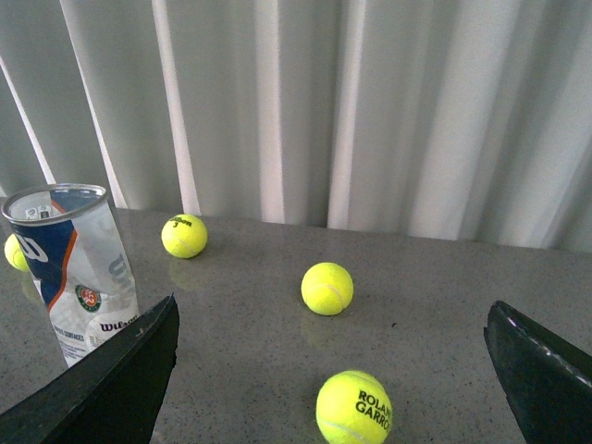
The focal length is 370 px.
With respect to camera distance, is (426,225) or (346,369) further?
(426,225)

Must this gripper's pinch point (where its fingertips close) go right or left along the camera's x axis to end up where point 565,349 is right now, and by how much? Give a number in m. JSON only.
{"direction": "right", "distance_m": 0.049}

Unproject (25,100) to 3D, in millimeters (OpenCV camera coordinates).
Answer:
(-457, -213, 615)

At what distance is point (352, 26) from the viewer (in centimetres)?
50.4

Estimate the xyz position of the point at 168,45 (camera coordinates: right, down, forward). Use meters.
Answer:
(-0.187, -0.265, 0.536)

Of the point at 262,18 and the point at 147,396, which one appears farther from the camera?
the point at 262,18

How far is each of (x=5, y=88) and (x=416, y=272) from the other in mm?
756

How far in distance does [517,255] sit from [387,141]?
0.297m

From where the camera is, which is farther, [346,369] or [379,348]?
[379,348]

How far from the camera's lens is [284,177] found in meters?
0.633

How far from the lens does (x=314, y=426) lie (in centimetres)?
35.1

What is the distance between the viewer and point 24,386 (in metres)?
0.382

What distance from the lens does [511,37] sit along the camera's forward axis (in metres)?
0.496

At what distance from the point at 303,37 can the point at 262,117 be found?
13.9 centimetres

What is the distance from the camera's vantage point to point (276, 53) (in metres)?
0.527

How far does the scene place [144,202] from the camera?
0.728 meters

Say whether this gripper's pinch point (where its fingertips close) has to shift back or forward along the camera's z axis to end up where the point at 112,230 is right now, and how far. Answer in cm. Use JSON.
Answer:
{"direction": "forward", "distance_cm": 17.7}

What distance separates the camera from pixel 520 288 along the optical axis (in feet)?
1.788

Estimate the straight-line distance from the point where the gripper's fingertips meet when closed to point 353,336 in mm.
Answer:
377

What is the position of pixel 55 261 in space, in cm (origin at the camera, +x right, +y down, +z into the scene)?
(-16.9, 2.4, 25.6)

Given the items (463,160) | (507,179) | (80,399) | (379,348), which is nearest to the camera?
(80,399)

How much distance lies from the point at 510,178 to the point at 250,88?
46.4 centimetres

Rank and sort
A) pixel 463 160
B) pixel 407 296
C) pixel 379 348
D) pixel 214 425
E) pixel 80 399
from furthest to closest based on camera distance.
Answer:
pixel 463 160 → pixel 407 296 → pixel 379 348 → pixel 214 425 → pixel 80 399

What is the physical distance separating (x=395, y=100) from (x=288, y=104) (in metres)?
0.164

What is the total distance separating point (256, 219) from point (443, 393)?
45.4 centimetres

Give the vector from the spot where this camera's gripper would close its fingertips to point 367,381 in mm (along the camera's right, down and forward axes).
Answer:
(55, 114, 222)

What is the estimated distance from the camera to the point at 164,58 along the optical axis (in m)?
0.549
